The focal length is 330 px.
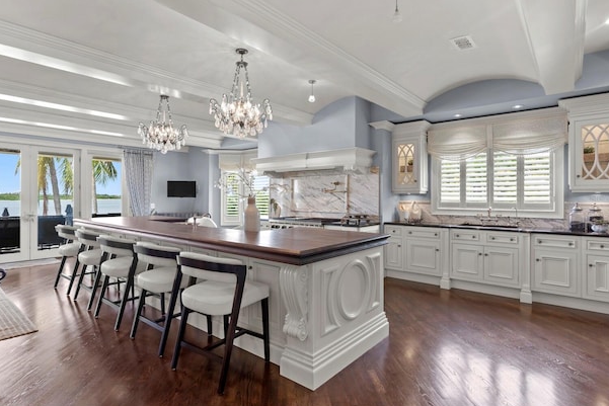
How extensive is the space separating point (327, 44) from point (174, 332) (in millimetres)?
3167

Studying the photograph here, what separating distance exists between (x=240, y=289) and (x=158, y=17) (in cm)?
244

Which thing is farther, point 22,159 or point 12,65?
point 22,159

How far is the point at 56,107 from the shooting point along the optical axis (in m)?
4.70

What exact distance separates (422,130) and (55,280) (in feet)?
20.9

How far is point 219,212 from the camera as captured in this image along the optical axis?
8900 mm

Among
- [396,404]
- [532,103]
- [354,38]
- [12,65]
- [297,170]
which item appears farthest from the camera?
[297,170]

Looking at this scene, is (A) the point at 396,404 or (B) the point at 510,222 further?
(B) the point at 510,222

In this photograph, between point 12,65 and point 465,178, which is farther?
point 465,178

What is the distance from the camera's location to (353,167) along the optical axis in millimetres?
5435

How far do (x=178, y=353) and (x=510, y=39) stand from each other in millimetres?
4240

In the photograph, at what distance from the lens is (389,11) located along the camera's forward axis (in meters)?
2.77

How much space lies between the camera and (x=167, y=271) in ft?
10.1

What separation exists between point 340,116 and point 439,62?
79.3 inches

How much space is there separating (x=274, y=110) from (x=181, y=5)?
306cm

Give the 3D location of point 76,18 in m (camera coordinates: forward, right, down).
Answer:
(2.80, -1.92, -1.56)

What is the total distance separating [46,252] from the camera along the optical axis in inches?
279

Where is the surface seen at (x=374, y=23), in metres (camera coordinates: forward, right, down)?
(2.92, 0.62, -1.58)

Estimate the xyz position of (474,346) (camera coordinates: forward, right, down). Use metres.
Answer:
(3.05, 1.54, 1.30)

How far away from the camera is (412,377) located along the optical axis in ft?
8.35

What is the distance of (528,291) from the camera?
14.2 ft

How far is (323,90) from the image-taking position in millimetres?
5137

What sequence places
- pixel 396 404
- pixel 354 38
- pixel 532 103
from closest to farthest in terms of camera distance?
pixel 396 404 → pixel 354 38 → pixel 532 103
